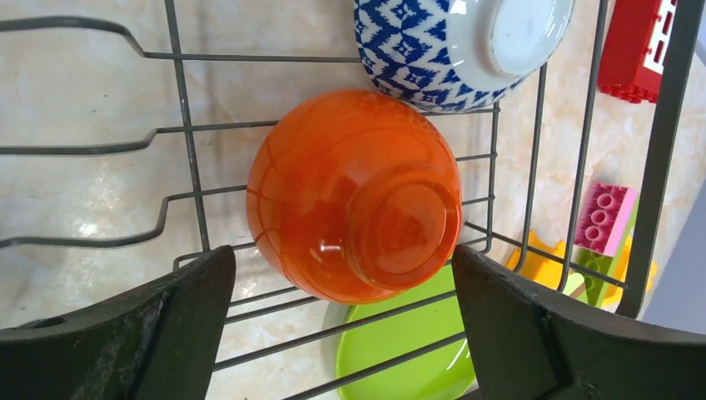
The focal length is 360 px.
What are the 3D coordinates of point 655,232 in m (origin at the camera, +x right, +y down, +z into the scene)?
(0.155, 0.015, 0.182)

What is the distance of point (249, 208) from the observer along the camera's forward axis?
0.165 m

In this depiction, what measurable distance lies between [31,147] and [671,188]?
57.8 cm

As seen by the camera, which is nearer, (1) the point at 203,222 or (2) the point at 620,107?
(1) the point at 203,222

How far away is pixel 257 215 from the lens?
0.156 metres

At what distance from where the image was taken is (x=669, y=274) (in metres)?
0.489

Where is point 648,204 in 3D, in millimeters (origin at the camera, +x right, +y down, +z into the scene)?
(152, 1, 183)

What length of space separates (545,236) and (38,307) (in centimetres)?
36.7

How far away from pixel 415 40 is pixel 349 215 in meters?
0.085

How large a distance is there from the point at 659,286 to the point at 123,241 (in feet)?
2.074

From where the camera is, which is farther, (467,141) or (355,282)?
(467,141)

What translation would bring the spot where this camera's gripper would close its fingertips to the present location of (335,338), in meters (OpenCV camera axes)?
(-0.008, 0.075, 0.104)

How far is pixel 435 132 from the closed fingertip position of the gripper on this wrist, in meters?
0.067

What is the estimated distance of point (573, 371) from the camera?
0.228ft

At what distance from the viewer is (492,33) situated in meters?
0.151

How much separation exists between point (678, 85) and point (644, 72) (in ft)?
0.519

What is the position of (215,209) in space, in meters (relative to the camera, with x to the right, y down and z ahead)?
(-0.076, 0.004, 0.197)

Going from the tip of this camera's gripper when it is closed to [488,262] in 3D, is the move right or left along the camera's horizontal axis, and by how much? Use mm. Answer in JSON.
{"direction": "right", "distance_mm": 49}

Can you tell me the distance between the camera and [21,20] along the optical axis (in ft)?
0.481

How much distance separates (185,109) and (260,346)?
0.149 m

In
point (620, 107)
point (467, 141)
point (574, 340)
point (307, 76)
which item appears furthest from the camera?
point (620, 107)

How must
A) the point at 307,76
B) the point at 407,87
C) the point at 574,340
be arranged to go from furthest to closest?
the point at 307,76
the point at 407,87
the point at 574,340

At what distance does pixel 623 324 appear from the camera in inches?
2.85

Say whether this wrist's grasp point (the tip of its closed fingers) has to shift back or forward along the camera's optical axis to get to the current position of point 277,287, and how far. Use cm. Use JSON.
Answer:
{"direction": "forward", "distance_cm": 7.5}

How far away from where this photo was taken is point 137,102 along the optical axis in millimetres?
170

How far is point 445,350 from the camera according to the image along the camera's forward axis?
295mm
